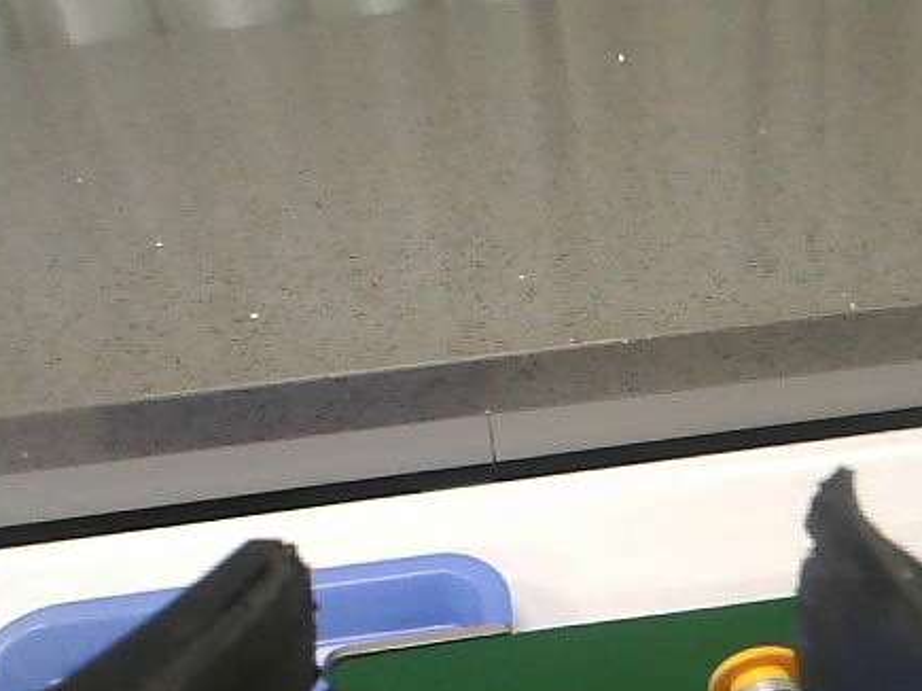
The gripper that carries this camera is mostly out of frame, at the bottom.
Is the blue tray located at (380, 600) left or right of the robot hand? Left
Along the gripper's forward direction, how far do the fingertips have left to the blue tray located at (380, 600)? About 35.1 cm
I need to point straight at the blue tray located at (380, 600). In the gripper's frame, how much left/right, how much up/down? 8.2 cm left, 22.2 cm down
